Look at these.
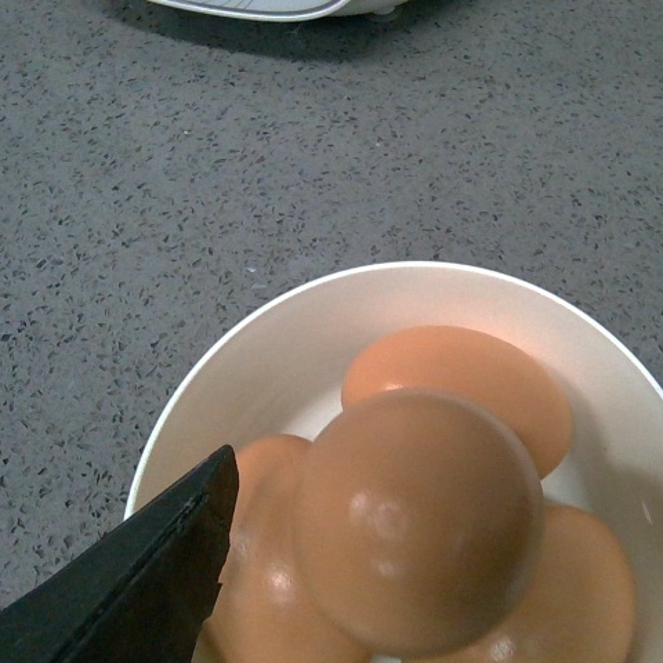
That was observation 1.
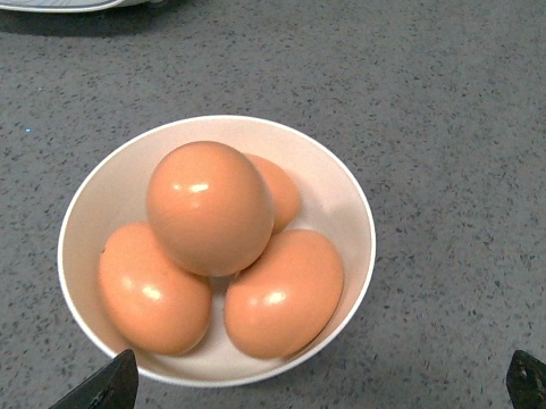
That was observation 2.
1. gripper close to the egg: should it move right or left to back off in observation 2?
right
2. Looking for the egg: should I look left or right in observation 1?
right
